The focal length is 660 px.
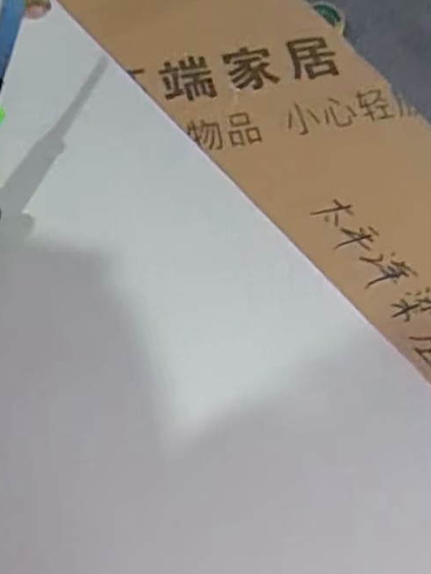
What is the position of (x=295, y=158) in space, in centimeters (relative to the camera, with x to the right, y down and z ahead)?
(6.6, -10.6, 54.8)

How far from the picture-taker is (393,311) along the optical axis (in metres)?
0.484

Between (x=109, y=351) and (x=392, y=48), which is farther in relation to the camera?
(x=392, y=48)

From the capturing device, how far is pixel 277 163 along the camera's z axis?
54.8 centimetres

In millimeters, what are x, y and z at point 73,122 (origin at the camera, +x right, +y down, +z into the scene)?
(-118, -137, 552)

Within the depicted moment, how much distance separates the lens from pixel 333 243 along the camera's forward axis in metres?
0.513

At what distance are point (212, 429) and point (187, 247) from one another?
0.139 meters

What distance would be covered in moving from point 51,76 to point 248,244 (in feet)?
0.812

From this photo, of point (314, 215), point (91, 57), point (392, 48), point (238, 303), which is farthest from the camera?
point (392, 48)

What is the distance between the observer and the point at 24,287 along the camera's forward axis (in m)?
0.488

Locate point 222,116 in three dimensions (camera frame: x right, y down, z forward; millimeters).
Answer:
(5, -145, 566)

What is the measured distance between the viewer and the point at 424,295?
492 mm

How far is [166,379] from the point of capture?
46.5 centimetres

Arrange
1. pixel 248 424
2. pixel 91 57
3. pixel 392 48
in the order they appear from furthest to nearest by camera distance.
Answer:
pixel 392 48 > pixel 91 57 > pixel 248 424

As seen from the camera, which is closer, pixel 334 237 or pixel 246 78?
pixel 334 237

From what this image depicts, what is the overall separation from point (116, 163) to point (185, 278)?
115mm

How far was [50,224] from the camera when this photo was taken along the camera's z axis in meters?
0.504

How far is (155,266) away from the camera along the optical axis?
49.5cm

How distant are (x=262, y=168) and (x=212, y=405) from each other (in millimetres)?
214

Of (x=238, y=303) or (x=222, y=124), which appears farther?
(x=222, y=124)

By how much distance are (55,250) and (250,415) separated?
195mm

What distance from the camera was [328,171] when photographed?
54.2 centimetres

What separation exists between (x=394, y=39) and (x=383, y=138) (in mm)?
184
